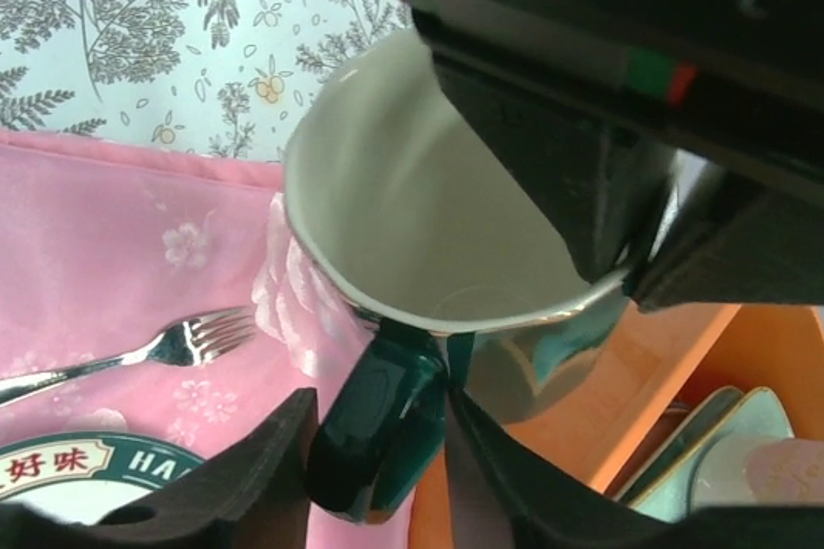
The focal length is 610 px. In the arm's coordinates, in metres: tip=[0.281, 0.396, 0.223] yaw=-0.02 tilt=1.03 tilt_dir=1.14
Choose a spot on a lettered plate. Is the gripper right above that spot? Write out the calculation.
Lettered plate: at (71, 478)
Spot straight below the gripper: (381, 402)
Error right in the image ≈ -0.047 m
Error up in the image ≈ -0.049 m
Image right, in the arm's axes = (cos(yaw), sin(yaw)) = (cos(-0.02), sin(-0.02)) = (1.000, -0.020)
Image up, in the arm's axes = (-sin(yaw), cos(yaw)) = (0.020, 1.000)
Move = error right * image right + error up * image up = -0.047 * (1.000, -0.020) + (-0.049) * (0.020, 1.000) = (-0.048, -0.048) m
Goal = tip + move = (0.281, 0.396) + (-0.048, -0.048) = (0.233, 0.348) m
Distance to move = sqrt((-0.048)^2 + (-0.048)^2) = 0.068 m
Lined up (within 0.02 m)? 0.068 >= 0.02, so no
